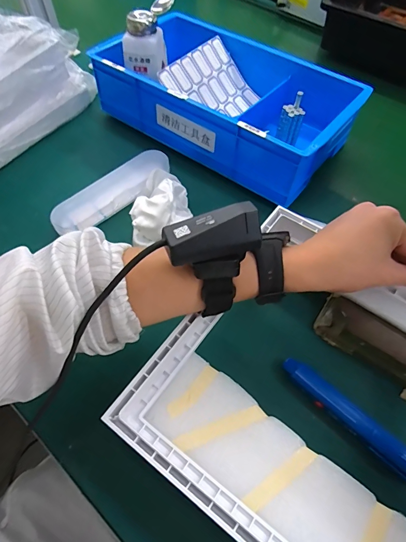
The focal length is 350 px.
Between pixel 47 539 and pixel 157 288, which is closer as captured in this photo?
pixel 157 288

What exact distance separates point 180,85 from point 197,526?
1.675ft

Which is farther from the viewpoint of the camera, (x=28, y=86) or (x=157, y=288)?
(x=28, y=86)

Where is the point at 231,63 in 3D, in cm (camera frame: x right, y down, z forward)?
(4.5, -32.6, 54.8)

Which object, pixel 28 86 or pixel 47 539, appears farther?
pixel 28 86

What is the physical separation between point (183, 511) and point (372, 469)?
6.39 inches

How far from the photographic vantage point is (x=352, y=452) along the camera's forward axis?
0.308 m

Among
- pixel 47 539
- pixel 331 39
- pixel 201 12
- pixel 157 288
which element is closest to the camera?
pixel 157 288

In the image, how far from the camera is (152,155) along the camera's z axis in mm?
485

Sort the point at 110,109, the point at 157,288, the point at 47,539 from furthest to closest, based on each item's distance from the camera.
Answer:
the point at 110,109 > the point at 47,539 > the point at 157,288

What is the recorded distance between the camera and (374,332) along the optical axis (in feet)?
1.113

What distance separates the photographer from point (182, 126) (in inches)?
18.51

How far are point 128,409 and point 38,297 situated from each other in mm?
124

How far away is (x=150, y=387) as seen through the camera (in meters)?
0.306

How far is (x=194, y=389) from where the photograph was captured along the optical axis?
306mm

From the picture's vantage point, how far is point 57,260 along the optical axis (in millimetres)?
249

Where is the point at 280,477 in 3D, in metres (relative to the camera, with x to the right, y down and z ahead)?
(0.060, 0.161, 0.271)

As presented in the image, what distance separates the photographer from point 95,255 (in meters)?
0.260

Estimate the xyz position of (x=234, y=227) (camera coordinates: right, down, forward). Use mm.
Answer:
(23, -31, 250)

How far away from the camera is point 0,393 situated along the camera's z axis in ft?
0.741

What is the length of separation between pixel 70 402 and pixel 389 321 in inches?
12.05

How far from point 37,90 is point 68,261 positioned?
1.256 feet

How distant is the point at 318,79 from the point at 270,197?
0.223 meters
